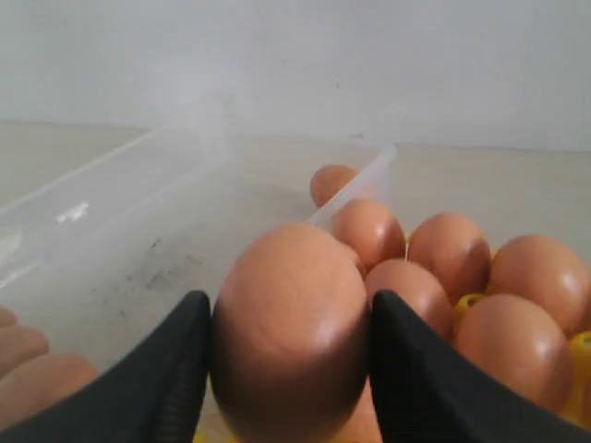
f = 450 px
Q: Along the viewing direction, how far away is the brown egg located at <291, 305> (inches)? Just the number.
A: 4.2
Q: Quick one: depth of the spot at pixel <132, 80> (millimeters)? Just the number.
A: 614
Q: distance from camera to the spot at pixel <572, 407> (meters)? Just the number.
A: 0.169
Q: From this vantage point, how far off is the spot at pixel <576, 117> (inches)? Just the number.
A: 15.2
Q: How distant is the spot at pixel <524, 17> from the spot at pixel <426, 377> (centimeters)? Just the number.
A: 37.0
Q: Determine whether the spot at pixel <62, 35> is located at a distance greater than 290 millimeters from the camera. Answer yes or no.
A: yes
